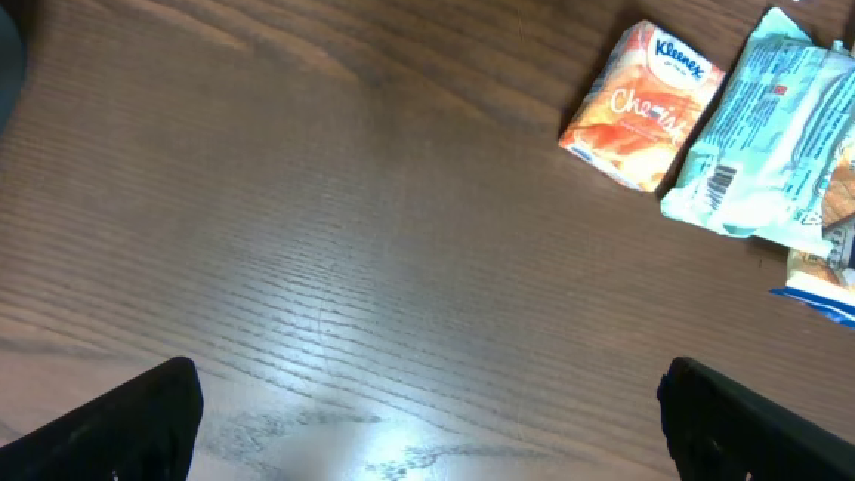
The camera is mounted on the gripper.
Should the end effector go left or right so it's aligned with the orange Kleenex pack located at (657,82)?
right
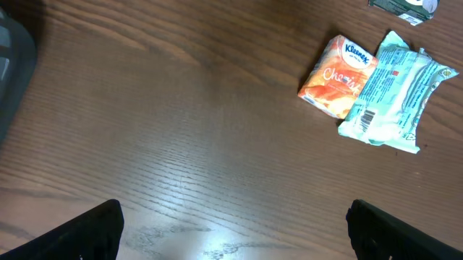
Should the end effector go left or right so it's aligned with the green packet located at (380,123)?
right
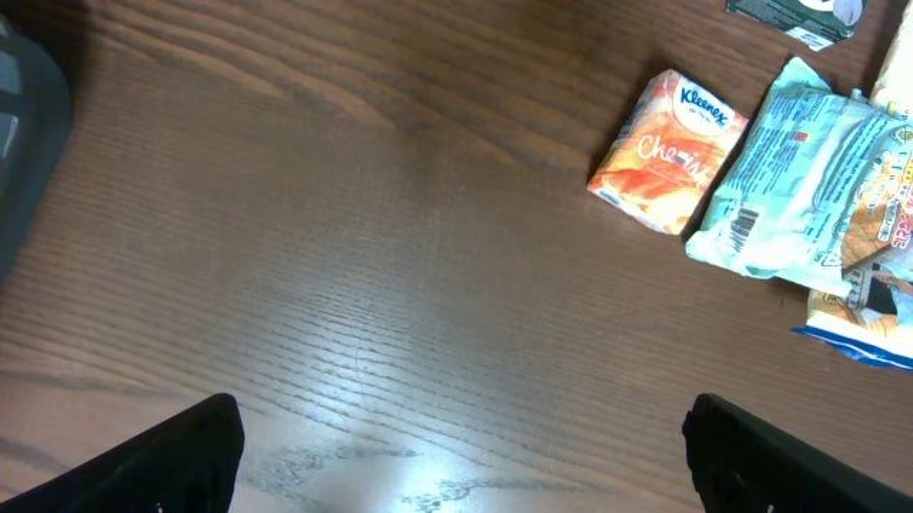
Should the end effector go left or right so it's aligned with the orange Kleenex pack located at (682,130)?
right
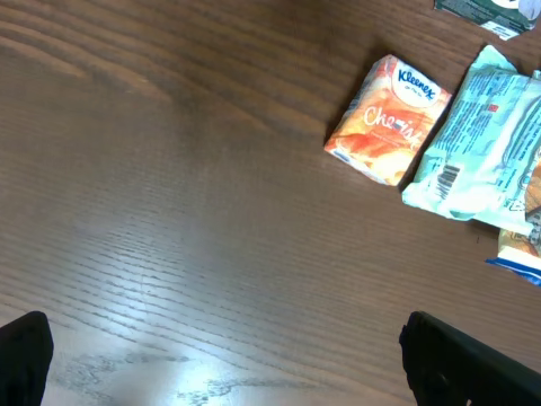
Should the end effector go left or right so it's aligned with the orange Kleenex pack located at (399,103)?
right
